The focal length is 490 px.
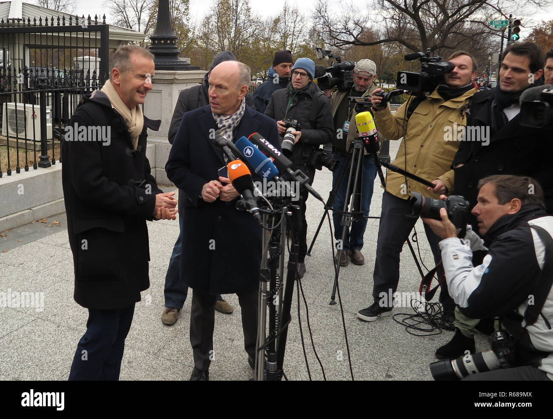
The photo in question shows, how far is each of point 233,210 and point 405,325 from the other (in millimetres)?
1998

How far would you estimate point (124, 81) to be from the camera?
8.23 feet

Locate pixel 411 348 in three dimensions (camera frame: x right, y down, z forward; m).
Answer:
(1.05, 1.08, 3.79)

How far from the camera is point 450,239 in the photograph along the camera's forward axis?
8.91ft

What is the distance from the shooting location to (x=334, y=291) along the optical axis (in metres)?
4.43

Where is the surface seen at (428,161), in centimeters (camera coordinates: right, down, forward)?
(120, -38, 387)

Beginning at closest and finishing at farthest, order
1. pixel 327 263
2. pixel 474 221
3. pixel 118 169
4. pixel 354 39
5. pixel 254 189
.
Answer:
pixel 254 189
pixel 118 169
pixel 474 221
pixel 327 263
pixel 354 39

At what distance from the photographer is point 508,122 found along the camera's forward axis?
3.48m

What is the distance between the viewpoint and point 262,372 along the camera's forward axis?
8.02ft

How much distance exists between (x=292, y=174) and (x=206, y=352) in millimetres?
1614

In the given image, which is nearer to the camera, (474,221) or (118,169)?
(118,169)

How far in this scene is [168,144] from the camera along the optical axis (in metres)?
8.11

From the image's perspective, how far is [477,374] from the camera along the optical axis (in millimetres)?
2604

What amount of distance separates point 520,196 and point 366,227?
357 centimetres

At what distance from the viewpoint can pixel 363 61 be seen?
5.23 m

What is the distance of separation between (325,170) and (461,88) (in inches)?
260

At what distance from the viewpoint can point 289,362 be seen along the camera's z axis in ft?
11.5

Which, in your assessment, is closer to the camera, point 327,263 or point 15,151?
point 327,263

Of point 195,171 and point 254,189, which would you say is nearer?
point 254,189

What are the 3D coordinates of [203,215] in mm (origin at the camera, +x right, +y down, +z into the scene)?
(-456, 39, 3074)

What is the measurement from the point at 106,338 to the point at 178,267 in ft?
4.86

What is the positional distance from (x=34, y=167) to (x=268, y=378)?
202 inches

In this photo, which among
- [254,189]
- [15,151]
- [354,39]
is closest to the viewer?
[254,189]
